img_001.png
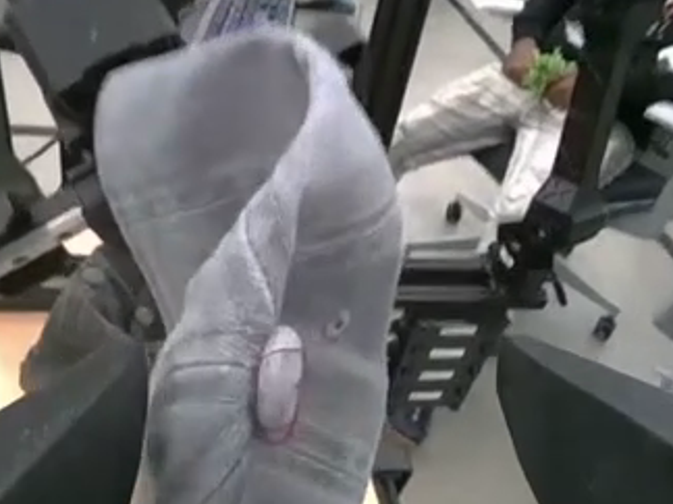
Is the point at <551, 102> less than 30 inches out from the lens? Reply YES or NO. NO
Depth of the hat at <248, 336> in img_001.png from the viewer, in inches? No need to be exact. 4 inches
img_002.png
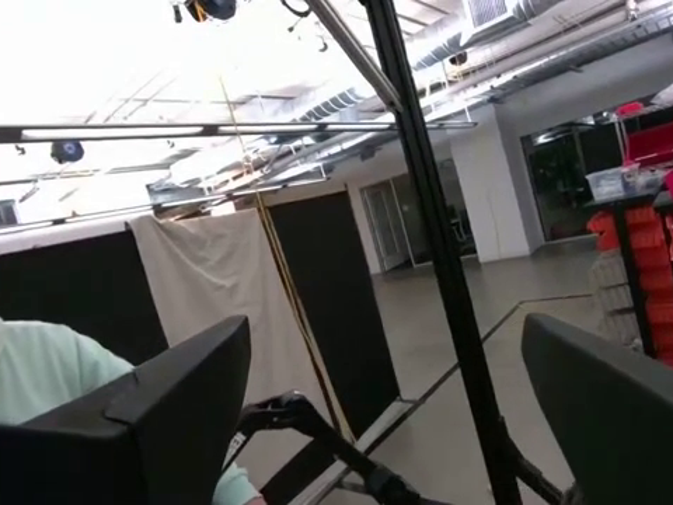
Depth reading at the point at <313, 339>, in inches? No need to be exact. 115 inches
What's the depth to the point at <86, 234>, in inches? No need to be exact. 79 inches
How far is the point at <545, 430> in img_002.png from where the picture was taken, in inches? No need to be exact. 103 inches
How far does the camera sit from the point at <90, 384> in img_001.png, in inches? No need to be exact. 3 inches
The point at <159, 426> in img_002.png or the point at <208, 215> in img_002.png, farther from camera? the point at <208, 215> in img_002.png
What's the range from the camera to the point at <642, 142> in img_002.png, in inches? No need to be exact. 138 inches
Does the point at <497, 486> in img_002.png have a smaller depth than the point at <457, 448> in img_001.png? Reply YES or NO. YES
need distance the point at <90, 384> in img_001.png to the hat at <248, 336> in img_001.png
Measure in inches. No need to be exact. 1 inch
